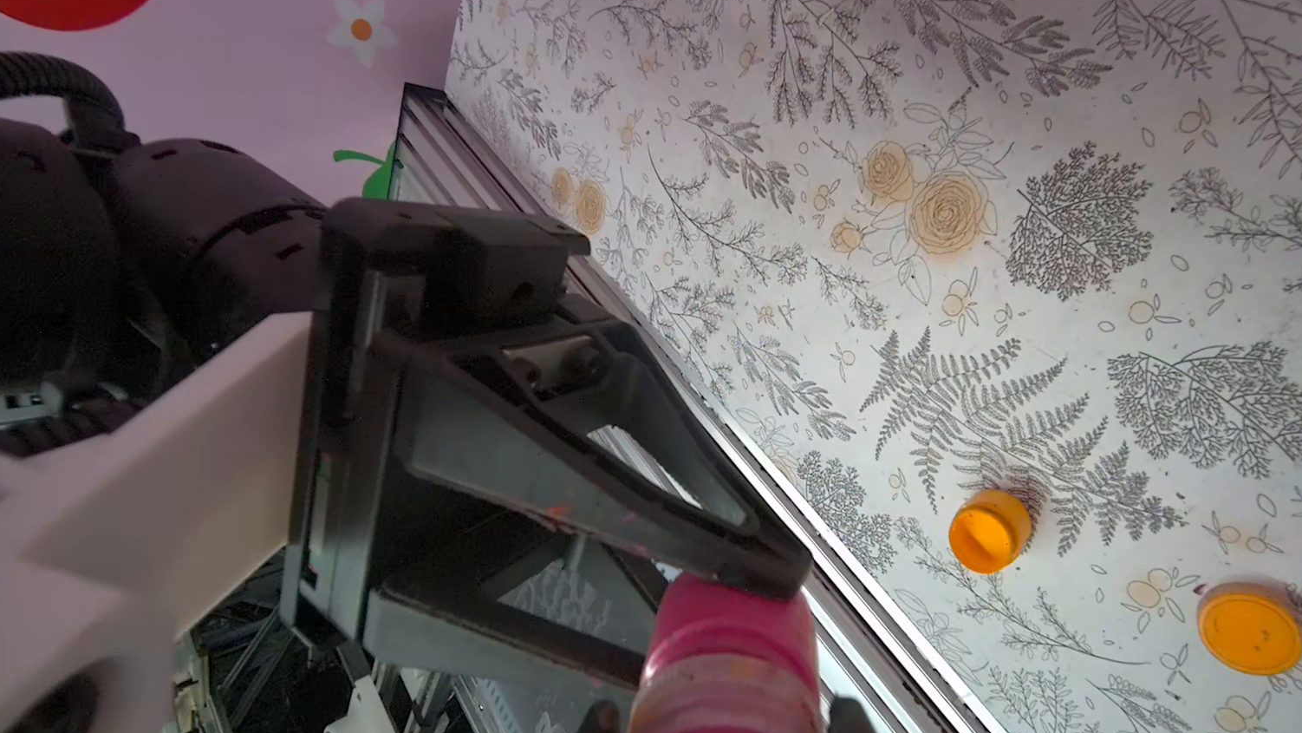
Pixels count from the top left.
Input: the depth at the open orange jar at <988, 530>?
A) 462 mm B) 285 mm C) 176 mm D) 749 mm
Output: B
Input: How wide do my fingers need to spread to hold the open orange jar at <988, 530>?
A) 11 mm B) 21 mm C) 82 mm D) 41 mm
Output: D
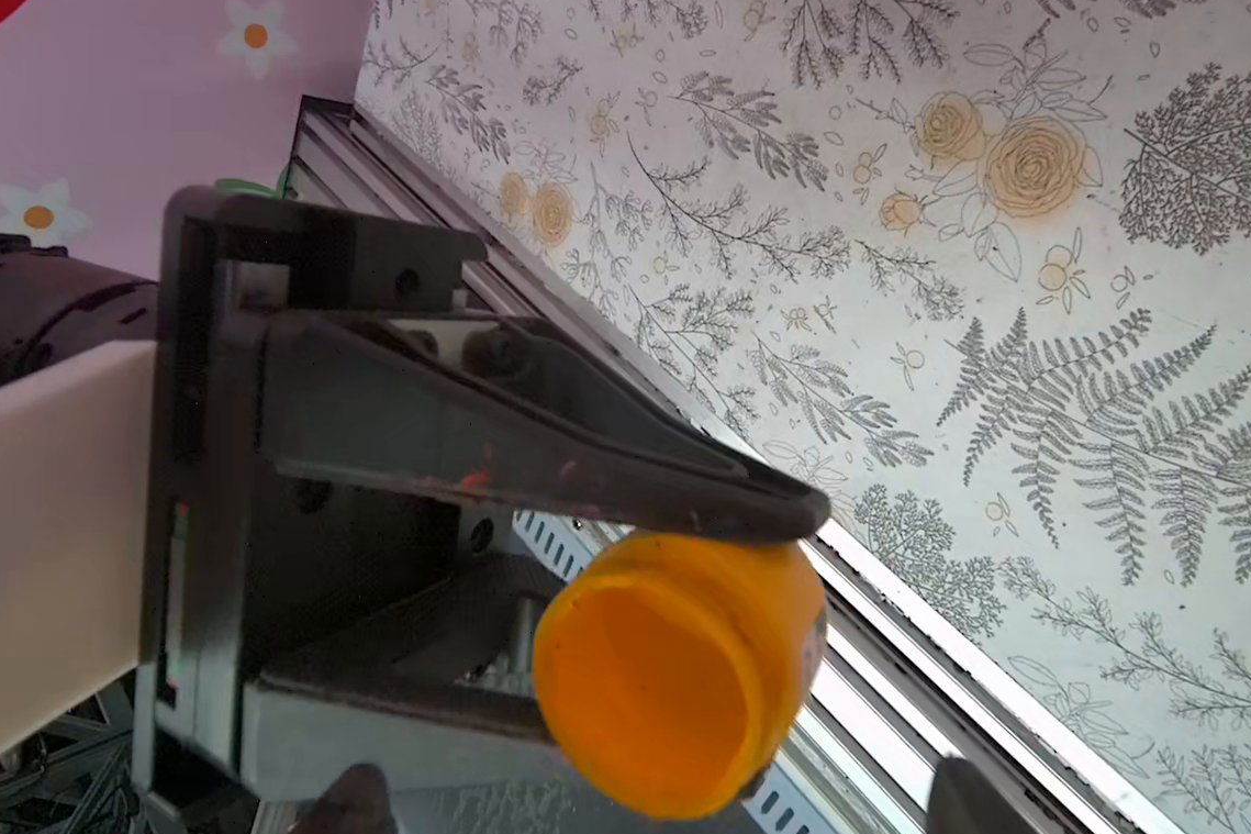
Input: the depth at the jar at <673, 674>?
A) 329 mm B) 91 mm C) 173 mm
Output: B
Input: How wide do my fingers need to spread to hold the jar at <673, 674>?
A) 19 mm B) 35 mm
Output: B
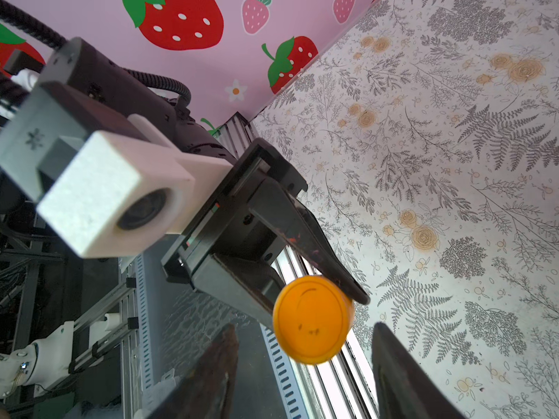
Input: the depth at the lid at <312, 319>?
A) 100 mm B) 178 mm
Output: A
Input: How wide do my fingers need to spread to hold the lid at <312, 319>?
A) 9 mm B) 21 mm C) 33 mm D) 13 mm
Output: C
